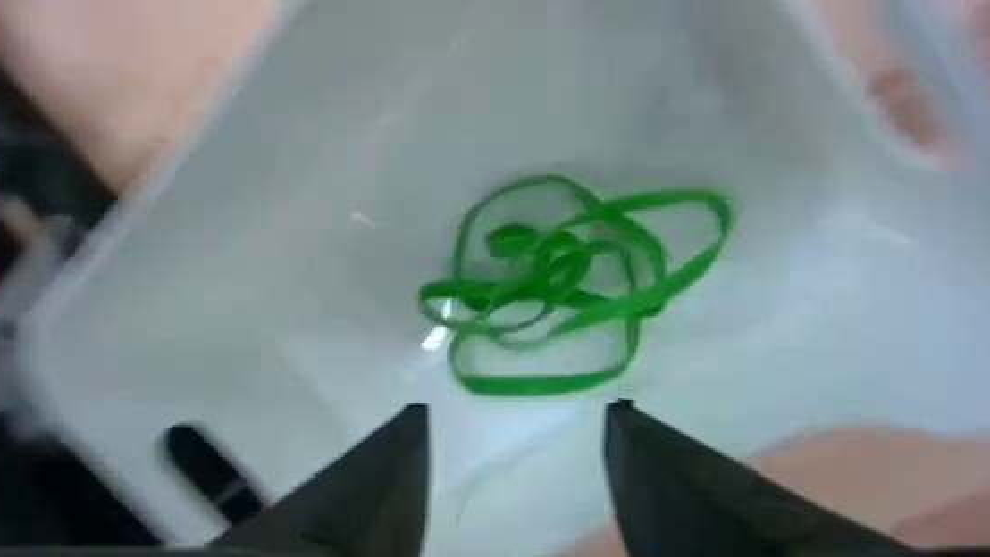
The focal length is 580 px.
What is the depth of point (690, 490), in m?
0.07
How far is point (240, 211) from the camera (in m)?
0.21
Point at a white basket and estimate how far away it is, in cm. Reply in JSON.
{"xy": [229, 320], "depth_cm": 22.3}
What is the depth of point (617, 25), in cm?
15.8
